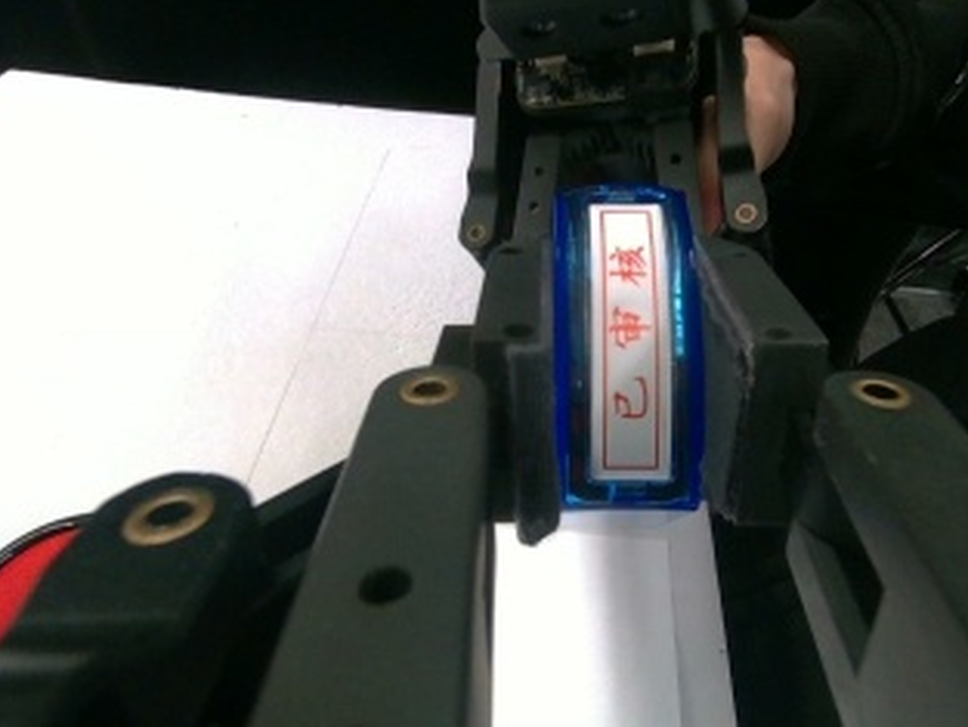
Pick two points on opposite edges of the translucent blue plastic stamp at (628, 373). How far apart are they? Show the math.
Real span ~ 5.9 cm
Opposite edges: (623, 186), (633, 504)
Span in pixels = sqrt((633 - 623)**2 + (504 - 186)**2) = 318 px
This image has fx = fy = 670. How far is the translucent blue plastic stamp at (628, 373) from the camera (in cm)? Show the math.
Distance from the camera = focal length * real span / span in pixels = 670 * 5.9 / 318 = 12.4 cm
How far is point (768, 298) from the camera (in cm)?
9.8
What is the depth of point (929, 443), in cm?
7.0
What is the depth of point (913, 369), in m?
0.35
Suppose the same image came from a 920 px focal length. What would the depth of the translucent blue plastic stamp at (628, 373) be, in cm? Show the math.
Distance from the camera = focal length * real span / span in pixels = 920 * 5.9 / 318 = 17.1 cm
